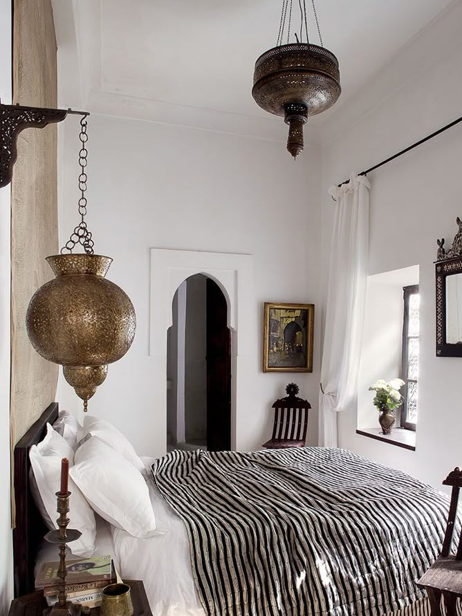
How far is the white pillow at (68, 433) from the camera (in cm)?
314.3
